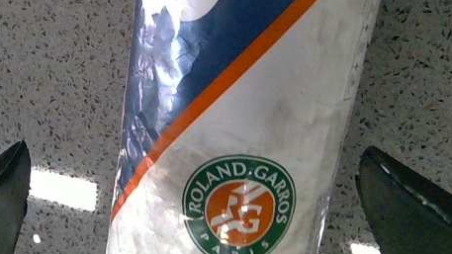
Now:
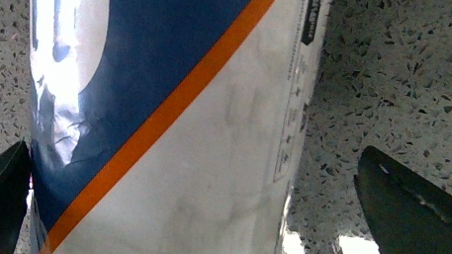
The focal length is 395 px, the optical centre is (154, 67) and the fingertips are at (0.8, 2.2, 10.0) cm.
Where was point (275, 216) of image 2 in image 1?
[340, 133]
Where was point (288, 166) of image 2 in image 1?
[353, 91]
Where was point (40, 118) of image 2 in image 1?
[155, 42]
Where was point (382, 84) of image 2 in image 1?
[418, 48]
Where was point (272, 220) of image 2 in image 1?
[338, 135]
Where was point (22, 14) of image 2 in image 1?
out of view
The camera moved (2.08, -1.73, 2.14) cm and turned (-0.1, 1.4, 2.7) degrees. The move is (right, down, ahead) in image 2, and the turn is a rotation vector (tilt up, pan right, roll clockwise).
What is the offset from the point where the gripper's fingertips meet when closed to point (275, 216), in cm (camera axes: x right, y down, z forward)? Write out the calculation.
In image 1: (340, 133)
Lens distortion: small
Corrected for the turn = (340, 133) rotated by (0.1, -1.4, -2.7) degrees = (331, 123)
Disparity in y = 123 - 216 = -93 px
Pixels from centre = 123 - 67 = 56 px
Depth = (focal length · move down - pixels from centre · move ahead) / disparity = (395 · (-1.73) - 56 · 2.14) / (-93) = (-683.35 - 119.84) / (-93) = -803.19 / (-93) = 8.6 cm
Right of the camera = (x - centre x) · depth / focal length = (275 - 154) · 8.6 / 395 = 2.6 cm
Down from the camera = (y - centre y) · depth / focal length = (216 - 67) · 8.6 / 395 = 3.2 cm
Offset = (right, down, depth) - fingertips = (2.6, 3.2, 8.6) - (0.8, 2.2, 10.0) = (1.8, 1.0, -1.4) cm
If I closed now, would that point be between the fingertips? yes
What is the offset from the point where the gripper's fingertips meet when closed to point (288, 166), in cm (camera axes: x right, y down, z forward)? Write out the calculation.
In image 1: (353, 91)
Lens distortion: small
Corrected for the turn = (353, 91) rotated by (0.1, -1.4, -2.7) degrees = (342, 81)
Disparity in y = 81 - 166 = -85 px
Pixels from centre = 81 - 67 = 14 px
Depth = (focal length · move down - pixels from centre · move ahead) / disparity = (395 · (-1.73) - 14 · 2.14) / (-85) = (-683.35 - 29.96) / (-85) = -713.31 / (-85) = 8.4 cm
Right of the camera = (x - centre x) · depth / focal length = (288 - 154) · 8.4 / 395 = 2.8 cm
Down from the camera = (y - centre y) · depth / focal length = (166 - 67) · 8.4 / 395 = 2.1 cm
Offset = (right, down, depth) - fingertips = (2.8, 2.1, 8.4) - (0.8, 2.2, 10.0) = (2.0, -0.1, -1.6) cm
If I closed now, would that point be between the fingertips? maybe
